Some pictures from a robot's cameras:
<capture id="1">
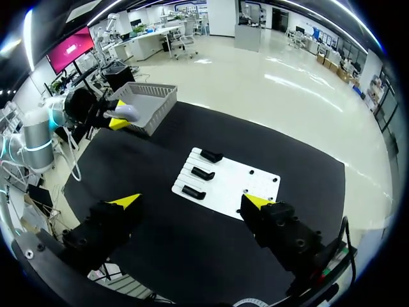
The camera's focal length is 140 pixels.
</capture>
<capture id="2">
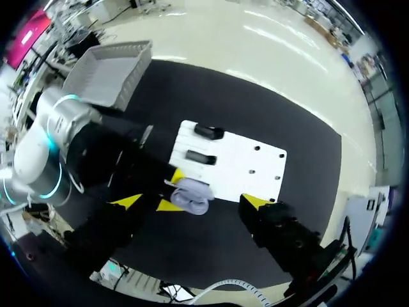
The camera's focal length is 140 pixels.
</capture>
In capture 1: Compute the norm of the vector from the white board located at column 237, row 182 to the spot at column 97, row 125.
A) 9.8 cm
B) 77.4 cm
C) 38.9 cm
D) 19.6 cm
C)
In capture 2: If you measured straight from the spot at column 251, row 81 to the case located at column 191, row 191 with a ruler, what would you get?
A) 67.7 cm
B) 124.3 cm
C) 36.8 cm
C)
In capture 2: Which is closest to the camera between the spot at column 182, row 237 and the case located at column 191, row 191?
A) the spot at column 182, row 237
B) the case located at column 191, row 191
B)
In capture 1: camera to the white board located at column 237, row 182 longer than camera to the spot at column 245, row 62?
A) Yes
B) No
B)
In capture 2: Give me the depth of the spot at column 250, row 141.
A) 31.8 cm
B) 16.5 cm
A)
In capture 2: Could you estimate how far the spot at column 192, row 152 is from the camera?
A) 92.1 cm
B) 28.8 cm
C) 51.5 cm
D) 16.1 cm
B)
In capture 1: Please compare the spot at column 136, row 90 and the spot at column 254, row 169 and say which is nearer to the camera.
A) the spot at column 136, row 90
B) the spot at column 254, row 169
B)
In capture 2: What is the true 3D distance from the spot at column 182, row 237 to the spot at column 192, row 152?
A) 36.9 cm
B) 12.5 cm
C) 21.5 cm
C)
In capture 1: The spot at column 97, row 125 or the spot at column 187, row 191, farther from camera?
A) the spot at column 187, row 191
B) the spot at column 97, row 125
A)
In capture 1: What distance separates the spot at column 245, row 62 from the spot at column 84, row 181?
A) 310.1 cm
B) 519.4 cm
A)
